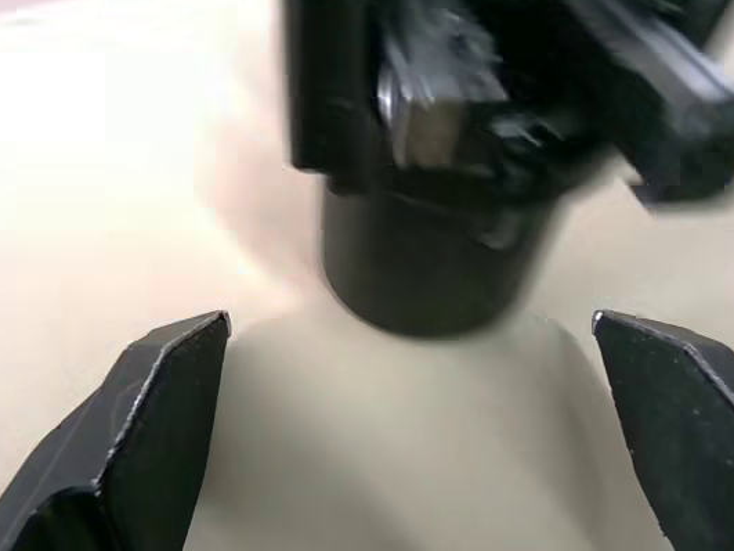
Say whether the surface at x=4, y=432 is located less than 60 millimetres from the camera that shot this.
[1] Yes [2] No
[2]
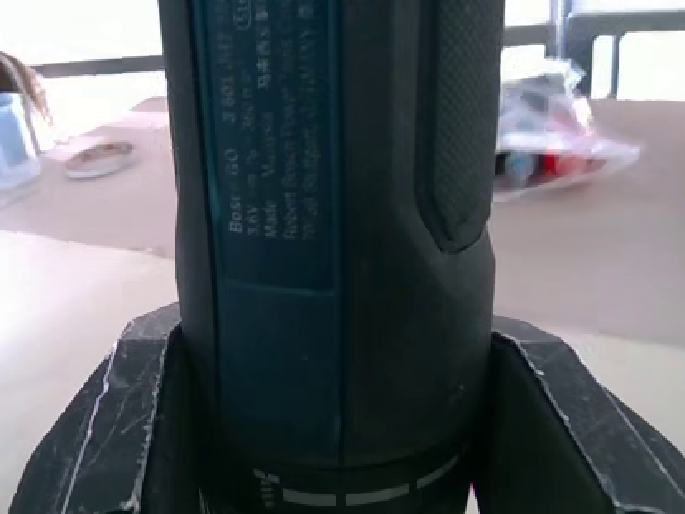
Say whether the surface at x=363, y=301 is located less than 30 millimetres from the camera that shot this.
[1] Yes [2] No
[2]
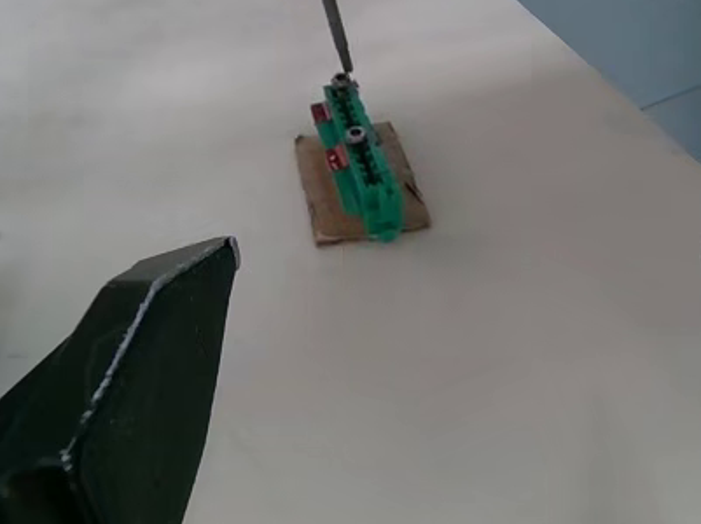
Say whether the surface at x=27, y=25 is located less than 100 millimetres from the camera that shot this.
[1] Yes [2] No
[2]
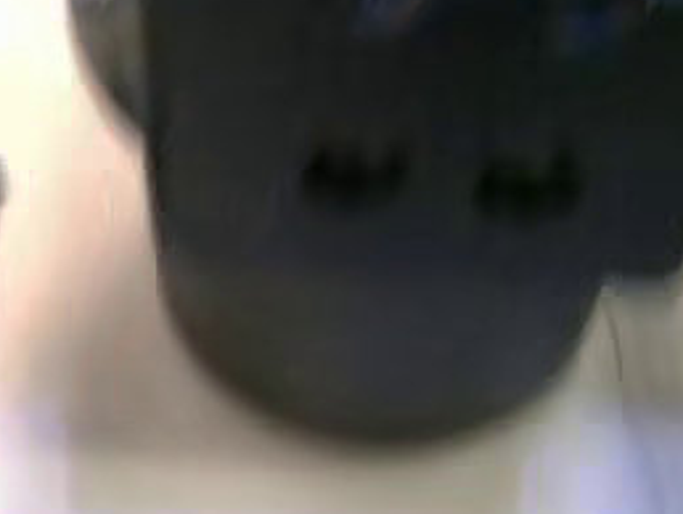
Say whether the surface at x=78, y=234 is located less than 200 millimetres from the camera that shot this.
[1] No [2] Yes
[2]
